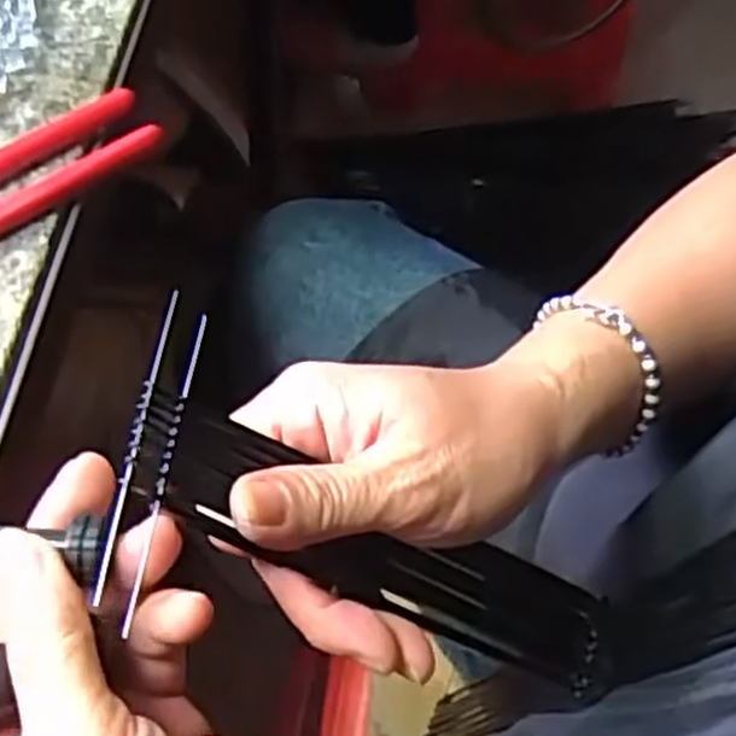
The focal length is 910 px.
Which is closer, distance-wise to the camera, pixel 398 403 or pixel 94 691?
pixel 94 691

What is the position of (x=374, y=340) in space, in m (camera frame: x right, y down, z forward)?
(0.002, -0.016, 0.511)

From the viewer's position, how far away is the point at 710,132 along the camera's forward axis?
1526 millimetres

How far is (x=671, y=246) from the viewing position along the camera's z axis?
0.341 meters

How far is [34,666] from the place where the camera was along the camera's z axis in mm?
207

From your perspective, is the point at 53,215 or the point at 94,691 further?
the point at 53,215

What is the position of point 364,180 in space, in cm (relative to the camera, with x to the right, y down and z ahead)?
(-0.8, -28.5, 136.6)

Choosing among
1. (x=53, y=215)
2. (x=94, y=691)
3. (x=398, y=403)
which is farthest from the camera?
(x=53, y=215)

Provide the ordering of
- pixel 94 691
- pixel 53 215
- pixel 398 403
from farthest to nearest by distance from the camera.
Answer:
pixel 53 215 → pixel 398 403 → pixel 94 691

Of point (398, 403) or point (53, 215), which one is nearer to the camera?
point (398, 403)

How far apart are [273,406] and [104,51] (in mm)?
239

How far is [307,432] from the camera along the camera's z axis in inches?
10.32

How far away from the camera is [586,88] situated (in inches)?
71.16

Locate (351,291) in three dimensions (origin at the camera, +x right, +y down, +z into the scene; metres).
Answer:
(-0.011, -0.044, 0.514)

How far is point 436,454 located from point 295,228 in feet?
1.027

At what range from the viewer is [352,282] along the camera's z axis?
0.516 meters

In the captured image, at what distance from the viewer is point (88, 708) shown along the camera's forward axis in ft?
0.635

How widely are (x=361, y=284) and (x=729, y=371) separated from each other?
0.219 m

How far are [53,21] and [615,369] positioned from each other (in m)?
0.308

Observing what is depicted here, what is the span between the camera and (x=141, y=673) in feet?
0.776

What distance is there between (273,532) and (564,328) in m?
0.133

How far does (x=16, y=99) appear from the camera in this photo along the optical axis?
392mm

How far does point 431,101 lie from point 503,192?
0.725 ft
